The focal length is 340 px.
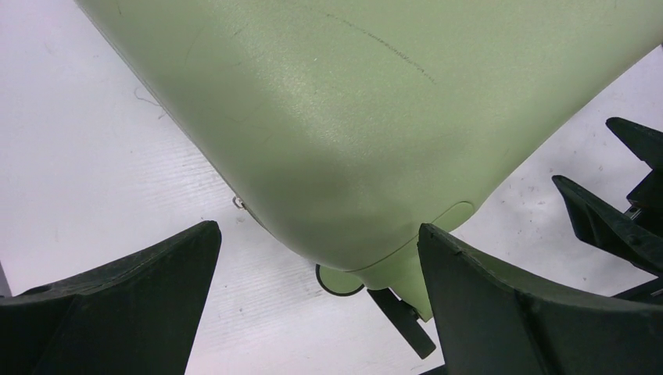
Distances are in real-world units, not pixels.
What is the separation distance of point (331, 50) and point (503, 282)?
0.114 m

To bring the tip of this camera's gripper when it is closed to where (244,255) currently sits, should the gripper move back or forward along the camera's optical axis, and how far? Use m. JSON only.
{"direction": "forward", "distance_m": 0.221}

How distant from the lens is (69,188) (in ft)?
1.101

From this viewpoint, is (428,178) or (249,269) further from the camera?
(249,269)

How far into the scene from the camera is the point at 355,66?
15.0 centimetres

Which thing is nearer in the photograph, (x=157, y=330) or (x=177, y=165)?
(x=157, y=330)

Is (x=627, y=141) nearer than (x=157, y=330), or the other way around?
(x=157, y=330)

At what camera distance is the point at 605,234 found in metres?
0.312

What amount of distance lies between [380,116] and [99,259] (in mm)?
337

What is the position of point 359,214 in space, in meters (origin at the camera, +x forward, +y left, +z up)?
(0.163, -0.014, -0.011)

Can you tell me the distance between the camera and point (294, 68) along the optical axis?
14.3 centimetres

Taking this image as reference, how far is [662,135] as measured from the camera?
0.294 m

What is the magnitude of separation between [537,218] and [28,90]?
0.592 meters

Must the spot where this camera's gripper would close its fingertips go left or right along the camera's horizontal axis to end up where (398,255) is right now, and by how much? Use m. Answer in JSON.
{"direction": "right", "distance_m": 0.040}

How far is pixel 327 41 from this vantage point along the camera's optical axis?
14.6 centimetres

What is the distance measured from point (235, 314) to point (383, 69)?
31.6 cm

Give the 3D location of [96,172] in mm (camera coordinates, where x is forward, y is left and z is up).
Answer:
(340, 236, 20)

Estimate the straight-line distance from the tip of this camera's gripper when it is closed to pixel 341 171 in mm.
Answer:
28

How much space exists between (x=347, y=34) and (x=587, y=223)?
0.318 metres

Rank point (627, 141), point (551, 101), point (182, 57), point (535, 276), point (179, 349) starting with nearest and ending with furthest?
point (535, 276)
point (179, 349)
point (182, 57)
point (551, 101)
point (627, 141)

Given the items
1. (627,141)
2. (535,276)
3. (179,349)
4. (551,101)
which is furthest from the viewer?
(627,141)

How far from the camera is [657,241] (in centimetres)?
27.1

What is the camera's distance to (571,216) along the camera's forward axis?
33.9cm

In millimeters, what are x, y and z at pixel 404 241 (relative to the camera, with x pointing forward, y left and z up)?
(169, -37, -25)

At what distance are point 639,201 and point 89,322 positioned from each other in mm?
436

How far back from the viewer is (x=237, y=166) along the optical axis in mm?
154

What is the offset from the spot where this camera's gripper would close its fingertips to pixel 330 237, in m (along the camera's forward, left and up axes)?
(0.018, -0.005, -0.006)
